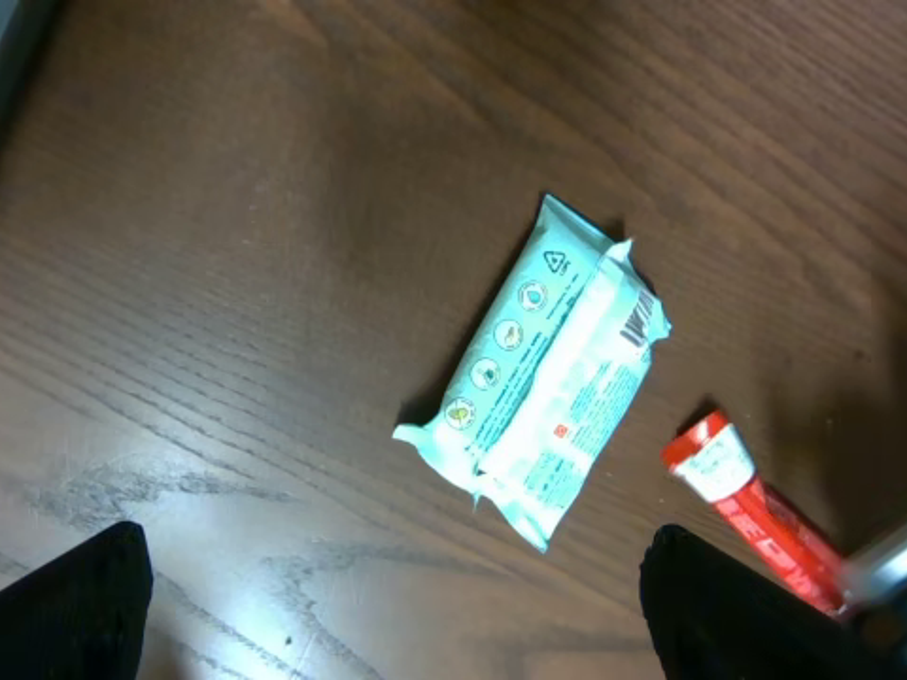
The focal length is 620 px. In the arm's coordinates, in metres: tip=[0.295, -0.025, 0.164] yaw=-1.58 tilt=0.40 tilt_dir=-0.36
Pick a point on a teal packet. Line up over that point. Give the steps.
Teal packet: at (558, 359)
Going straight down, the gripper lands at: (330, 385)
Gap right in the picture ≈ 0.093 m
Gap up in the picture ≈ 0.014 m
Picture right, in the arm's axes = (cos(yaw), sin(yaw)) = (cos(-1.58), sin(-1.58)) = (-0.009, -1.000)
Picture up, in the arm's axes = (-sin(yaw), cos(yaw)) = (1.000, -0.009)
Move = gap right · picture right + gap up · picture up = 0.093 · (-0.009, -1.000) + 0.014 · (1.000, -0.009) = (0.013, -0.093) m
New position = tip + move = (0.295, -0.025) + (0.013, -0.093) = (0.308, -0.118) m
Length of the move = √(0.013² + (-0.093)²) = 0.094 m
Lined up before moving (within 0.02 m)? 0.094 ≥ 0.02, so no
